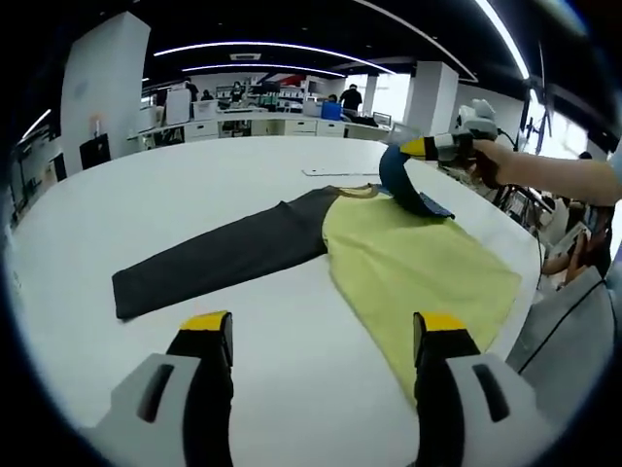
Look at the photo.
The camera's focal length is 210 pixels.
Question: Distance from camera: which is greater, the dark grey sleeve located at column 213, row 261 or the large white round-edged table located at column 194, row 195?
Answer: the large white round-edged table

Question: Do you think point column 454, row 307 or the blue sleeve located at column 403, row 186 is closer to the camera?
Answer: point column 454, row 307

Question: how far apart the dark grey sleeve located at column 213, row 261 and the blue sleeve located at column 403, row 186
Answer: 33.8 centimeters

Question: Which one is farther, camera-wise: point column 292, row 81 or point column 385, row 176?
Answer: point column 292, row 81

